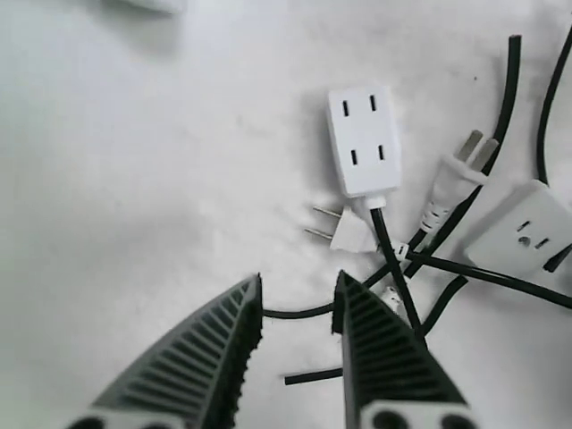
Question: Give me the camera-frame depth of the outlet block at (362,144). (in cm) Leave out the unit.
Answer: 17.1

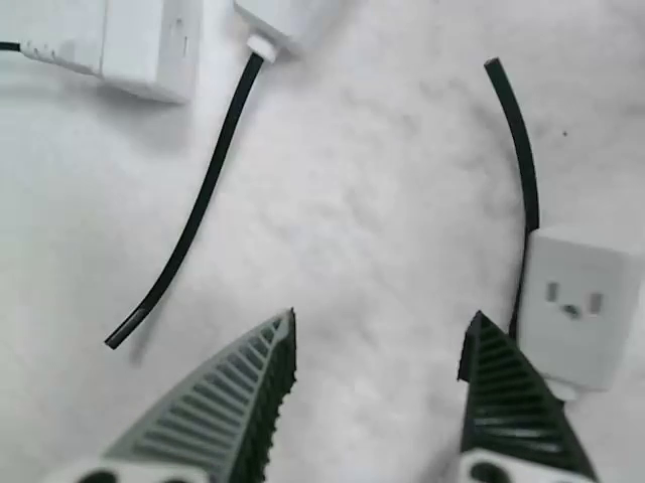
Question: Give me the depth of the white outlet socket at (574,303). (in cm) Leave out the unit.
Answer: 14.4

